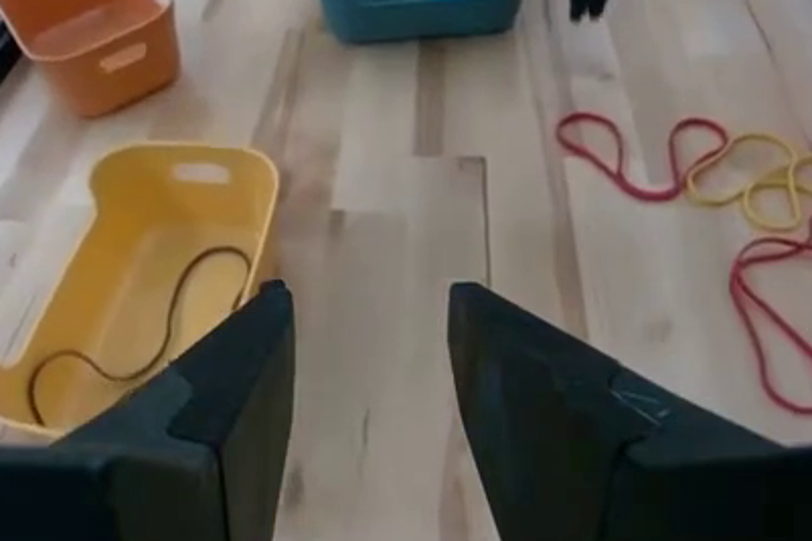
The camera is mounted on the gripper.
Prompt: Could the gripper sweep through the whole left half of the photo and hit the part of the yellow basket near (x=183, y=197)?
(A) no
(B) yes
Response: B

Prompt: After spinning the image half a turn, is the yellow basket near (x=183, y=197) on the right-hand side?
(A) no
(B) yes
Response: B

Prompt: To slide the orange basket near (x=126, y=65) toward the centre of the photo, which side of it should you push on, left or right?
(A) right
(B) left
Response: B

